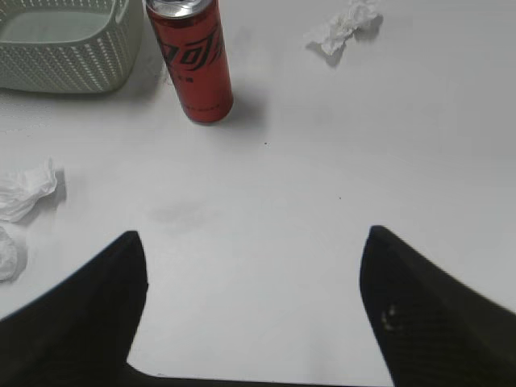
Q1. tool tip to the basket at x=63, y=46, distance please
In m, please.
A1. roughly 0.326 m

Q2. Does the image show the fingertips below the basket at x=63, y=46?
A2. yes

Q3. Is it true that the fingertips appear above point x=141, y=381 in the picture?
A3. yes

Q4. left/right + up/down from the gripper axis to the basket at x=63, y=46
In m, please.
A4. 0.167 m left, 0.033 m up

